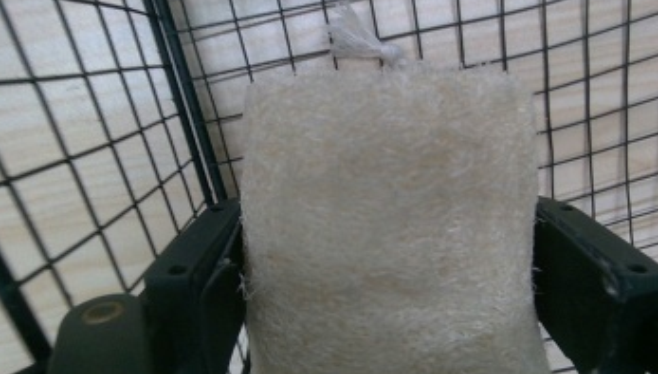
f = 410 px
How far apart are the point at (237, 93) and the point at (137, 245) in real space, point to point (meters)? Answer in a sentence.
Measured in 3D, the distance from the point at (237, 93) to the point at (137, 245) is 0.064 metres.
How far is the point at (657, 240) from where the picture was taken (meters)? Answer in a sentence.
The point at (657, 240) lies at roughly 0.142 metres from the camera.
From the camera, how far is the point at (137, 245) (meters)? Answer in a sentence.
The distance between the lens and the point at (137, 245) is 0.144 metres.
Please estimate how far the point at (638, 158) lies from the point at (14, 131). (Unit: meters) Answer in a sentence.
Going straight from the point at (638, 158) to the point at (14, 131) covers 0.203 metres.
